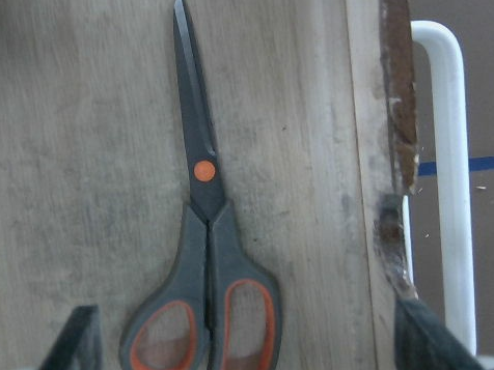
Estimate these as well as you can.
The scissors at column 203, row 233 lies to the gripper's left.
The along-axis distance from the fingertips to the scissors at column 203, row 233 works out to 7 cm.
